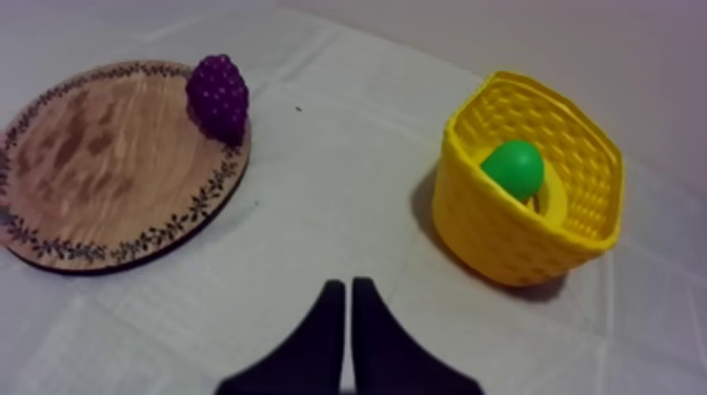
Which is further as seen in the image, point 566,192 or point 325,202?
point 566,192

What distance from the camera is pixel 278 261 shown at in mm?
328

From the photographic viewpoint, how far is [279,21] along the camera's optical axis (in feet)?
1.92

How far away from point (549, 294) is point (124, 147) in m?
0.45

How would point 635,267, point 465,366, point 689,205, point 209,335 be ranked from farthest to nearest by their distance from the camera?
point 689,205 → point 635,267 → point 465,366 → point 209,335

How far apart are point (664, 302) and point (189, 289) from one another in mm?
522

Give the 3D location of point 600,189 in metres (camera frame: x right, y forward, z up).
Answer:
(0.255, 0.393, 0.010)

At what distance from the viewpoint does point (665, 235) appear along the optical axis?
47.9 cm

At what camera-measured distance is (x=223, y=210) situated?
1.139 feet

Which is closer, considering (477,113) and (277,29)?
(477,113)

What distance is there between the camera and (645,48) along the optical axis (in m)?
0.48

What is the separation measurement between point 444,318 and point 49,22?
725 millimetres

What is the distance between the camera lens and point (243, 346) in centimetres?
27.5

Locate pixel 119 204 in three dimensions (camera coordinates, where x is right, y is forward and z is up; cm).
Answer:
(-22.0, 31.8, -0.5)

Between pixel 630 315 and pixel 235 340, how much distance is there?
15.89 inches

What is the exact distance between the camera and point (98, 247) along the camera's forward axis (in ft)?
0.93

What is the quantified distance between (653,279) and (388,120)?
0.40m

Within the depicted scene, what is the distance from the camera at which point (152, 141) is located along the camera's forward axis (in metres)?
0.38

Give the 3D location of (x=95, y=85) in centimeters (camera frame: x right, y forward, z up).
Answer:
(-33.0, 40.5, 13.9)

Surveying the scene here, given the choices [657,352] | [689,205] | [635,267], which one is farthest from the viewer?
[689,205]

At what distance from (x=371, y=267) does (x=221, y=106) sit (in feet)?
0.68

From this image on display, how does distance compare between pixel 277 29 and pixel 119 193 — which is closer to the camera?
pixel 119 193

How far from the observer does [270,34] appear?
1.820 ft
